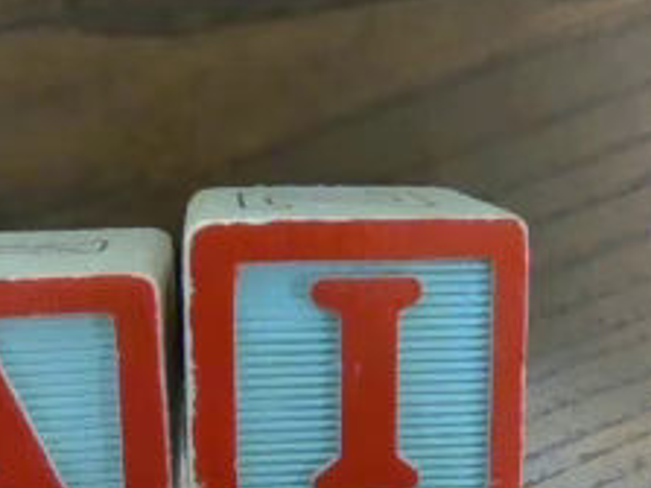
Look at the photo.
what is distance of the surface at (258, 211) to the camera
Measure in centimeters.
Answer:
8.3
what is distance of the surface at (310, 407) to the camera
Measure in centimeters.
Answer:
8.1
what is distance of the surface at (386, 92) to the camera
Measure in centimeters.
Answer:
11.0
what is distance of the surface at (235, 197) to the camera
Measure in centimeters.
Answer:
9.6
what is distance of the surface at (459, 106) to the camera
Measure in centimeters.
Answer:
11.1
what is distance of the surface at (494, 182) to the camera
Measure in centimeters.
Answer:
11.3
